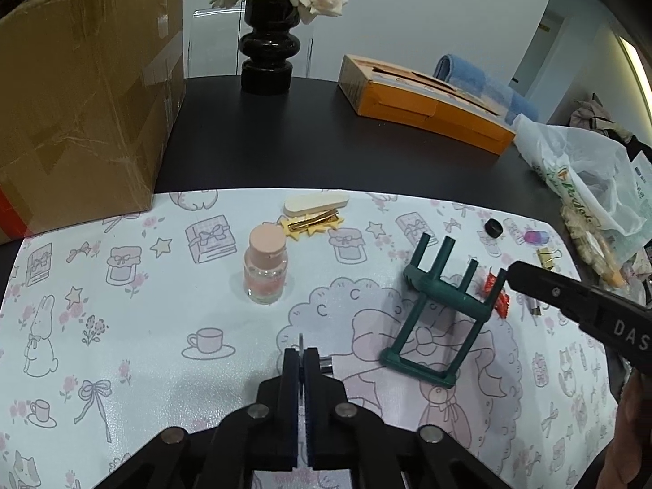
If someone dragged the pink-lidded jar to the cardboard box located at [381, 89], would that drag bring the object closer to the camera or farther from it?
Farther.
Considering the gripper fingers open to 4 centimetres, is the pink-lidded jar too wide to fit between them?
No.
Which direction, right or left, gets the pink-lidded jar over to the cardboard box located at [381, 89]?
Right.
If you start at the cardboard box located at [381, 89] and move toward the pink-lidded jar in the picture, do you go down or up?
Down.
